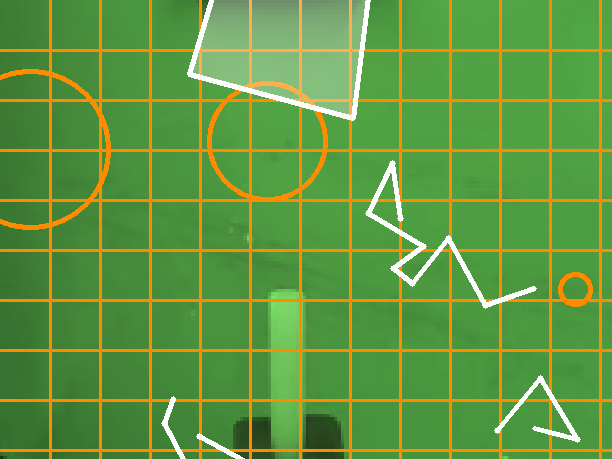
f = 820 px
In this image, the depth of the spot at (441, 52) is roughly 29.3 in.
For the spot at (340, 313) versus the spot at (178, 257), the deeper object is the spot at (178, 257).
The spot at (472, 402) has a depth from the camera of 30.6 in.
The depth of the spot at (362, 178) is 32.2 in.
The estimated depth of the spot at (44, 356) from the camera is 48.6 in.
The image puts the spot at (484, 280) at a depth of 29.6 in.
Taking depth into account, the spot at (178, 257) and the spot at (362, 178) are 11.7 in apart.
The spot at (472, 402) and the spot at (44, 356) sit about 28.2 in from each other.
